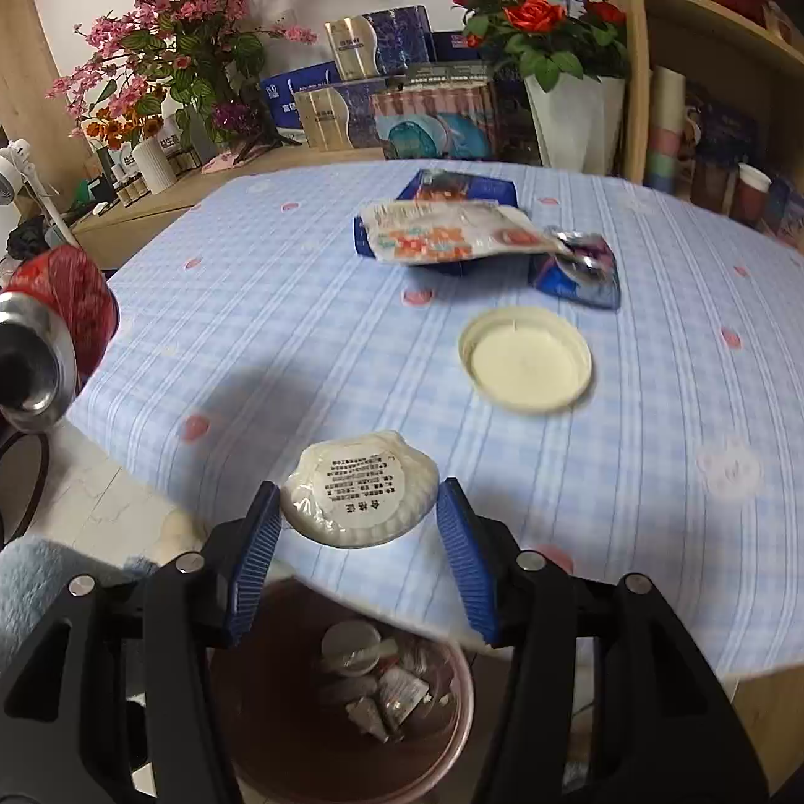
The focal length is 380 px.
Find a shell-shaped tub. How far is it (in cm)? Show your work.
Pixel: (360, 489)
Edges: (350, 437), (370, 547)
Apparent span = sqrt((370 - 350)^2 + (547 - 437)^2) = 112 px
Real span: about 3.7 cm
Distance = focal length * real span / apparent span = 380 * 3.7 / 112 = 12.6 cm
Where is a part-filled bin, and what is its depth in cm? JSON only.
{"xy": [341, 699], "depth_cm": 41.8}
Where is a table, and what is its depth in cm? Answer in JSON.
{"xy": [298, 297], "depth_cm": 34.1}
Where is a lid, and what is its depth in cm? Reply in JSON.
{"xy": [525, 359], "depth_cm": 24.2}
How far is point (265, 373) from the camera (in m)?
0.288
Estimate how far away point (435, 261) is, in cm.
25.3
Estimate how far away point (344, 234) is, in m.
0.403
